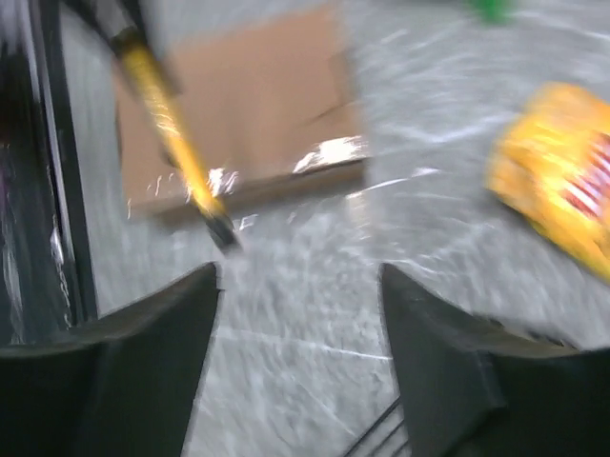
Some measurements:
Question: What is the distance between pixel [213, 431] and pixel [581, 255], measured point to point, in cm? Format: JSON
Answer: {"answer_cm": 43.7}

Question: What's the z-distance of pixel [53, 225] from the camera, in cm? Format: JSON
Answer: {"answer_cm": 49.4}

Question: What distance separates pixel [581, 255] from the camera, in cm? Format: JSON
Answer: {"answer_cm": 38.2}

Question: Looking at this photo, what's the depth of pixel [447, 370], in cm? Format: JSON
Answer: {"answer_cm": 7.8}

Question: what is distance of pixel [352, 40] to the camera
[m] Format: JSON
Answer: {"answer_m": 0.479}

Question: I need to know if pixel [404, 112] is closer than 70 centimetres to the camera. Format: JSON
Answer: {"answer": true}

